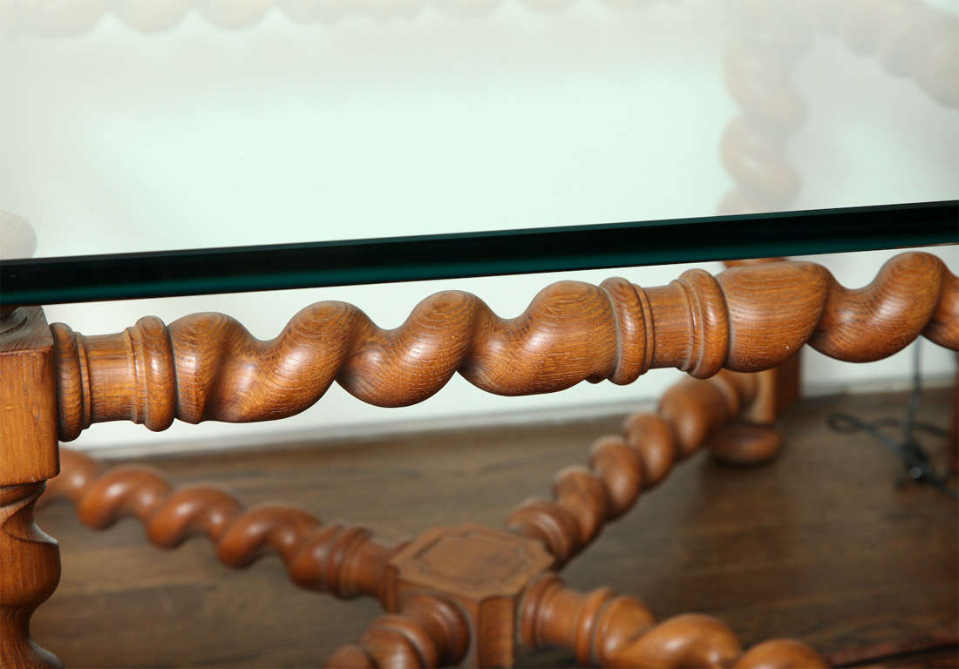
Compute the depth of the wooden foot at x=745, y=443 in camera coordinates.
~1.59 metres

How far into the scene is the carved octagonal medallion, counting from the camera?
~1.23 metres

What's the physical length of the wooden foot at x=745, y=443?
~0.07 metres

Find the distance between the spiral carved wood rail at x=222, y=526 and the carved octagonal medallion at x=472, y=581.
~0.23 metres

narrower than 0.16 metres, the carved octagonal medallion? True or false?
True

